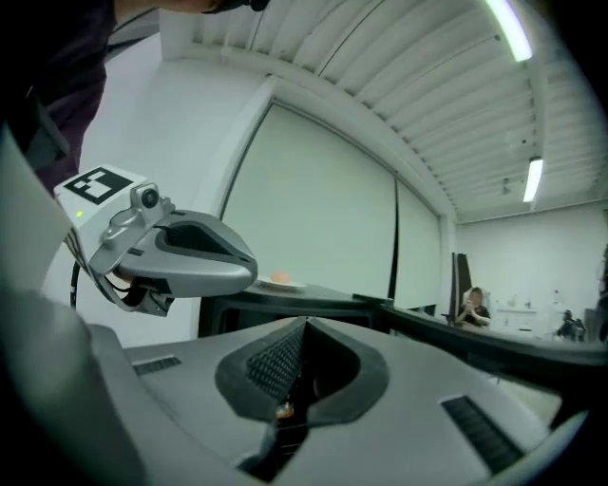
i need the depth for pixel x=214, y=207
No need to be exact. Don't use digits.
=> six hundred seventy-five millimetres
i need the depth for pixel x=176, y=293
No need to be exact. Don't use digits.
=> seventy-five millimetres
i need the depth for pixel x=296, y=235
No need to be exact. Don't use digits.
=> one thousand nineteen millimetres
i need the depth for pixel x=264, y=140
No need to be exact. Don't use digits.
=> nine hundred eighty-six millimetres
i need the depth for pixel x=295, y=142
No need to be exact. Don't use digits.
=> one thousand one hundred fifteen millimetres
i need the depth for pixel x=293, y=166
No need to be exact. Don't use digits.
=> one thousand seventy-three millimetres
